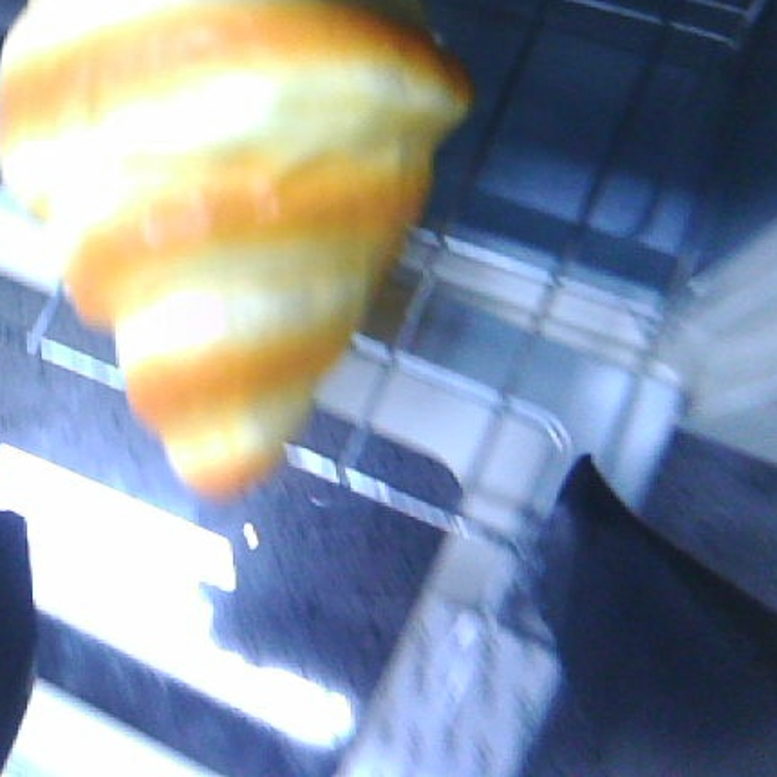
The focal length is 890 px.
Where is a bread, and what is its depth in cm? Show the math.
Location: (230, 100)
Endpoints: (62, 248), (432, 40)
Size in the image = √((432 - 62)² + (248 - 40)²) = 424 px
Physical size ≈ 7.0 cm
Distance = focal length · physical size / size in the image = 890 · 7.0 / 424 = 14.7 cm
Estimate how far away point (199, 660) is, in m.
0.236
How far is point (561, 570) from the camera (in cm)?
11.0
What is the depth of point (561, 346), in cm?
20.2
